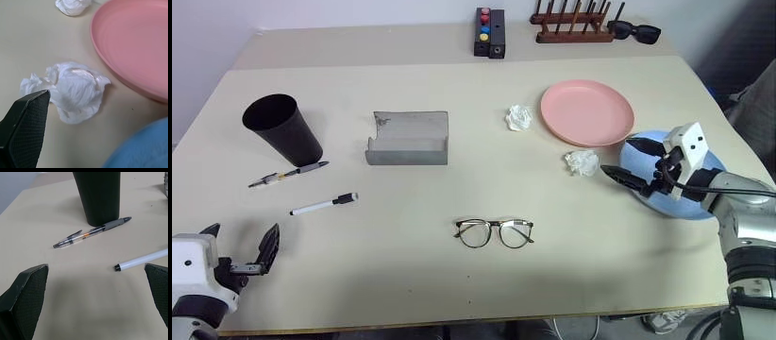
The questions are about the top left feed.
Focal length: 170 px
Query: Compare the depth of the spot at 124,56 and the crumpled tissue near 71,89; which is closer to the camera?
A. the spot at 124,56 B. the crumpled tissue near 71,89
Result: B
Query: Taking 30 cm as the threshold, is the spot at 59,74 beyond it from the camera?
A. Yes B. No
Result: B
